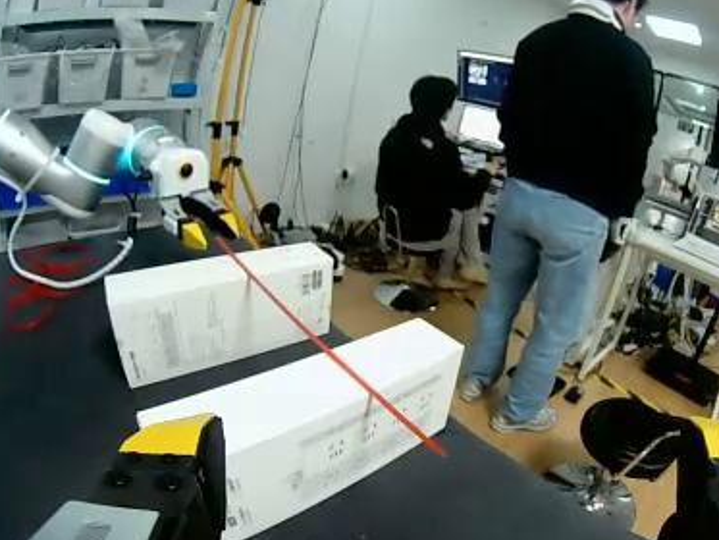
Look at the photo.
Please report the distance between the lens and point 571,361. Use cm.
~180.1 centimetres

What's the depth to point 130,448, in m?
~0.078 metres

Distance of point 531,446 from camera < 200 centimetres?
yes

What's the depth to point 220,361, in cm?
~46.2 centimetres

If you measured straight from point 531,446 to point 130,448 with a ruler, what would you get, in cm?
~155.4 centimetres

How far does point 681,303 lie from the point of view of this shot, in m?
~2.115 metres

